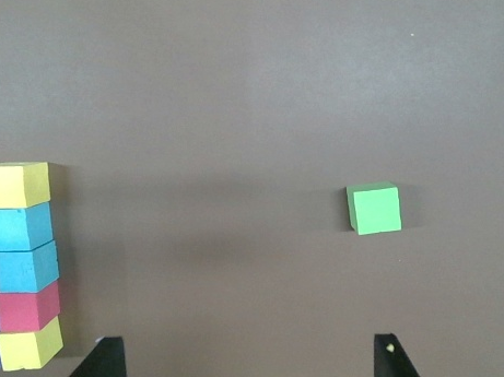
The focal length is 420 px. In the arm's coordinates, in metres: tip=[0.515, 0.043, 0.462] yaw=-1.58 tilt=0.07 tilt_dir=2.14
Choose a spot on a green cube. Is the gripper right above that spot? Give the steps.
Green cube: at (375, 205)
Spot straight below the gripper: (286, 178)
Error right in the picture ~ 0.119 m
Error up in the picture ~ -0.029 m
Picture right, in the arm's axes = (cos(yaw), sin(yaw)) = (cos(-1.58), sin(-1.58)) = (-0.009, -1.000)
Picture up, in the arm's axes = (-sin(yaw), cos(yaw)) = (1.000, -0.009)
Move = error right * picture right + error up * picture up = 0.119 * (-0.009, -1.000) + (-0.029) * (1.000, -0.009) = (-0.030, -0.119) m
Goal = tip + move = (0.515, 0.043) + (-0.030, -0.119) = (0.485, -0.076) m
Length of the move = sqrt((-0.030)**2 + (-0.119)**2) = 0.123 m
Lined up (within 0.02 m)? 0.123 >= 0.02, so no
